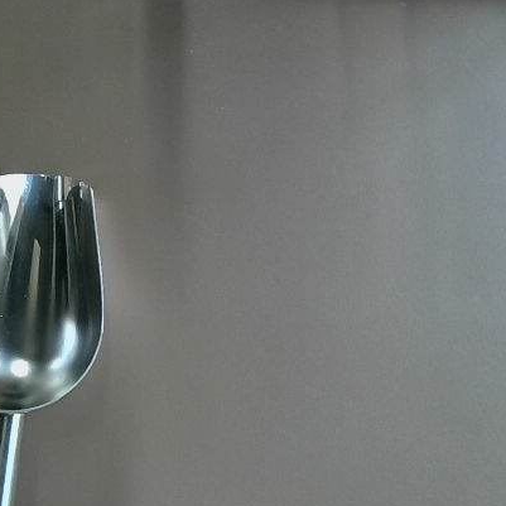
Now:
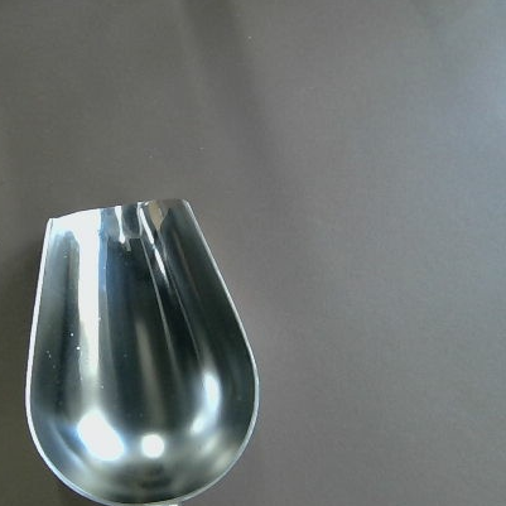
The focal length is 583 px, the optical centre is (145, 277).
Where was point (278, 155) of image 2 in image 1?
[186, 161]
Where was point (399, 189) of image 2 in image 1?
[275, 212]
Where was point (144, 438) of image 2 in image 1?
[15, 361]
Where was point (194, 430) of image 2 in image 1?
[52, 363]
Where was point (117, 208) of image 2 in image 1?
[40, 177]
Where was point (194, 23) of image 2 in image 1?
[148, 27]
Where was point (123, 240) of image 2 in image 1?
[38, 204]
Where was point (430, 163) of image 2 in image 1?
[307, 196]
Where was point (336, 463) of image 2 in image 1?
[162, 412]
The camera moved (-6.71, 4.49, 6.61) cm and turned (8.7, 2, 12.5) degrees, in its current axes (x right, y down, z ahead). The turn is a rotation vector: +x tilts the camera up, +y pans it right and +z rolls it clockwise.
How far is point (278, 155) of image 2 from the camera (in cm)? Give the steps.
Match in image 1: (186, 161)
Lens distortion: small
Without the rotation = (186, 161) rotated by (-8.7, -2, -12.5) degrees = (149, 247)
Parallax in x = 149 - 278 = -129 px
Pixels from centre = 149 - 145 = 4 px
Depth = (focal length * move right - pixels from centre * move ahead) / parallax = (583 * (-6.71) - 4 * 6.61) / (-129) = (-3911.93 - 26.44) / (-129) = -3938.37 / (-129) = 30.5 cm
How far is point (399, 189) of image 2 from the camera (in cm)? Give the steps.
Match in image 1: (275, 212)
Lens distortion: small
Without the rotation = (275, 212) rotated by (-8.7, -2, -12.5) degrees = (246, 276)
Parallax in x = 246 - 399 = -153 px
Pixels from centre = 246 - 145 = 101 px
Depth = (focal length * move right - pixels from centre * move ahead) / parallax = (583 * (-6.71) - 101 * 6.61) / (-153) = (-3911.93 - 667.61) / (-153) = -4579.54 / (-153) = 29.9 cm
